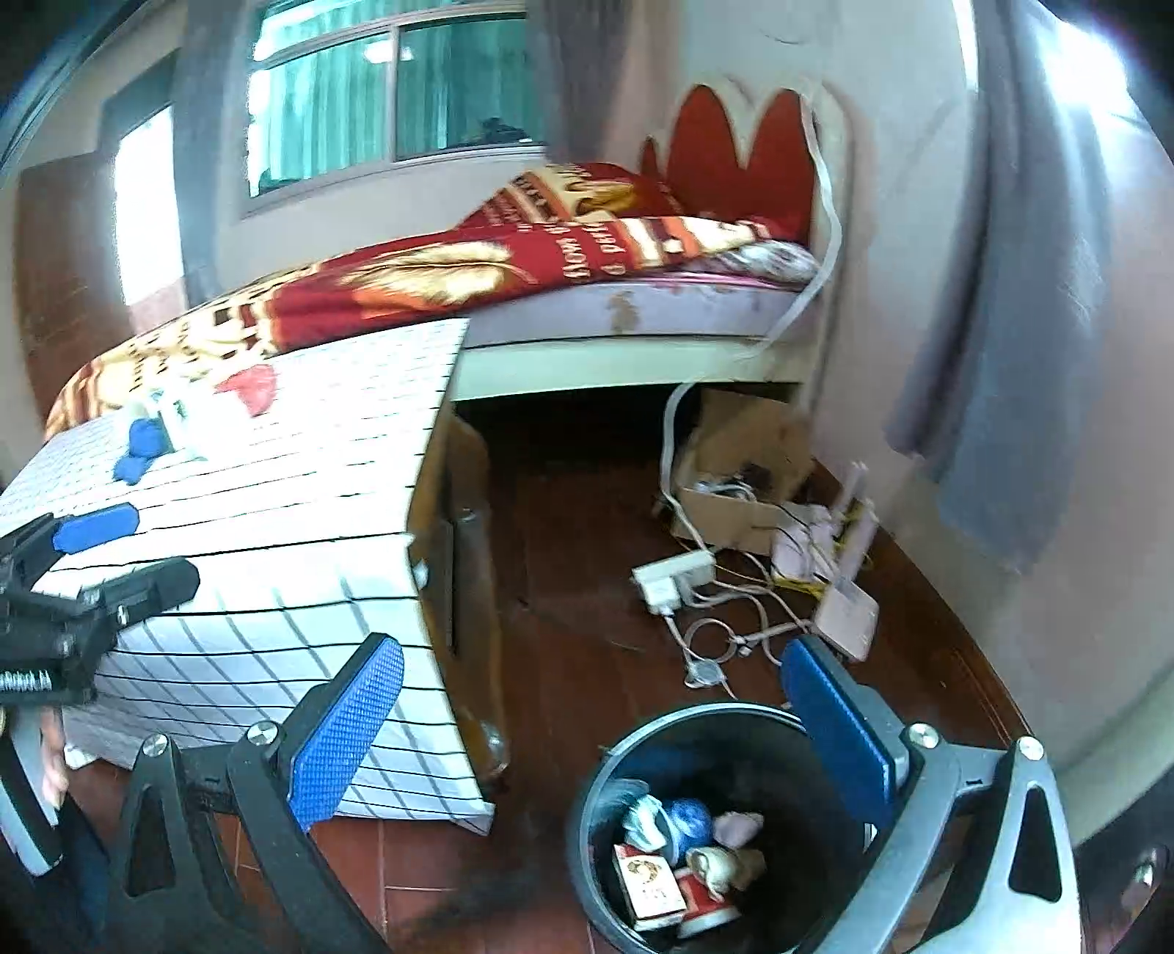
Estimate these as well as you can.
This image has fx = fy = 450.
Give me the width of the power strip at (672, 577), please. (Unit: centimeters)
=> 8 cm or so.
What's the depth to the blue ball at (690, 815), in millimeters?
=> Its depth is about 395 mm.
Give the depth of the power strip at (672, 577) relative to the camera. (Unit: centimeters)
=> The power strip at (672, 577) sits about 72 cm away.
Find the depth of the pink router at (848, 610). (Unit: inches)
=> 26 in.
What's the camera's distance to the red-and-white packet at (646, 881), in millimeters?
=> It's about 337 mm away.
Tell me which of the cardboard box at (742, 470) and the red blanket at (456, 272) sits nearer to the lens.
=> The red blanket, by the look of it.
